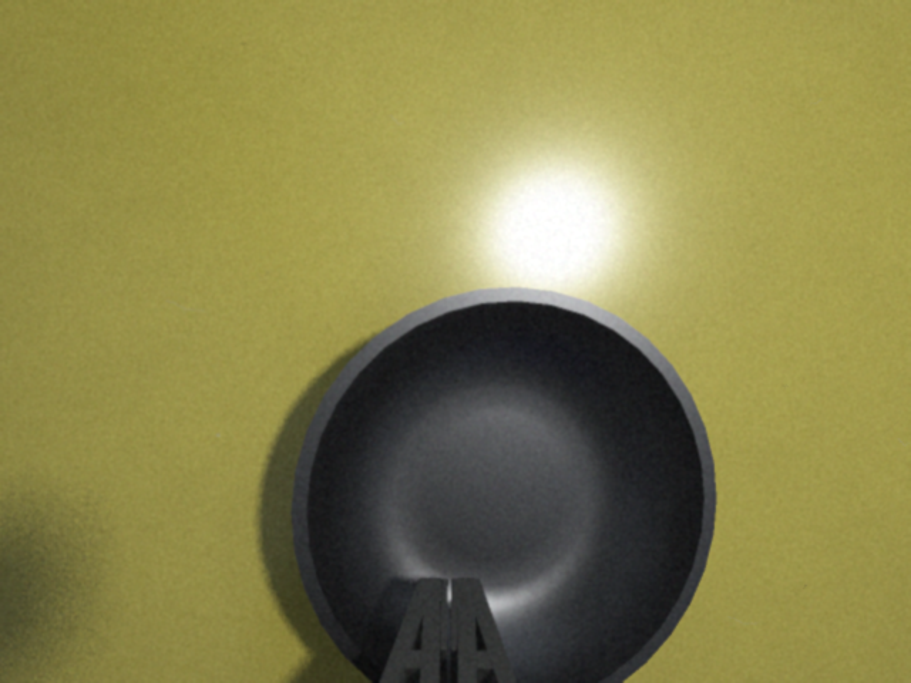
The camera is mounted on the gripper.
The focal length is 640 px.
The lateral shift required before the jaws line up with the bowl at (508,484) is 0.014 meters to the right.
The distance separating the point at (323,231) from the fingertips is 0.087 meters.
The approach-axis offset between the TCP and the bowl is 0.025 meters.
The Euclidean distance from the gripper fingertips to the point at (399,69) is 0.123 meters.
